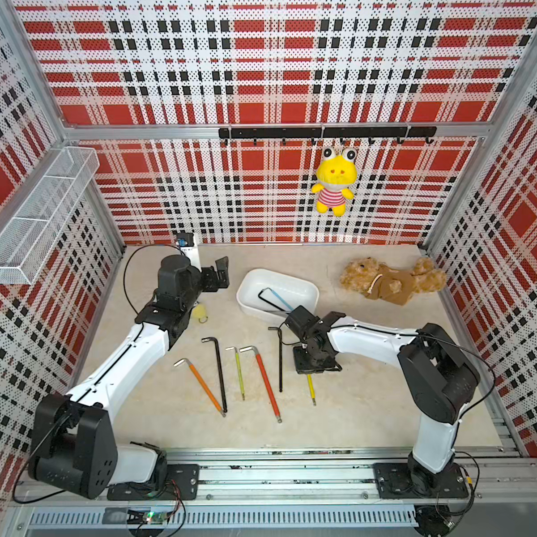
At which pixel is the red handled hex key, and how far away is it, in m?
(265, 377), 0.912 m
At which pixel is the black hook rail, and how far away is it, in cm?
(398, 132), 91.7 cm
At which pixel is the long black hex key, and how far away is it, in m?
(223, 397), 0.875 m
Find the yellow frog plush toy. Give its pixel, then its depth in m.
(337, 170), 0.931 m
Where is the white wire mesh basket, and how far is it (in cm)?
(20, 250), 70.6 cm
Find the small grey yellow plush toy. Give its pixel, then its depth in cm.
(199, 312), 102.6 cm
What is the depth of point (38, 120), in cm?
84.5
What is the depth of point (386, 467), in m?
0.762
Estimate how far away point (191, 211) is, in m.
1.188
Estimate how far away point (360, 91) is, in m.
0.852
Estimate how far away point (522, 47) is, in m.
0.784
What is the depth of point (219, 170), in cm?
104.7
